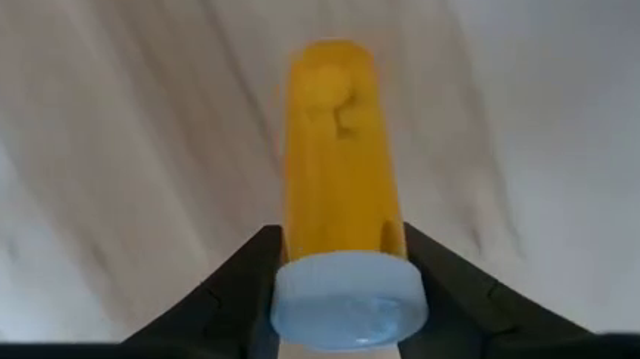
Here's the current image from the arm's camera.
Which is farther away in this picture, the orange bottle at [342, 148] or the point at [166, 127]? point at [166, 127]
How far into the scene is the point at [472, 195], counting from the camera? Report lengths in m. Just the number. 0.132
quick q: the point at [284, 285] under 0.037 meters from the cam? No.
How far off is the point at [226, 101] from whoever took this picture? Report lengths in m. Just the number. 0.123
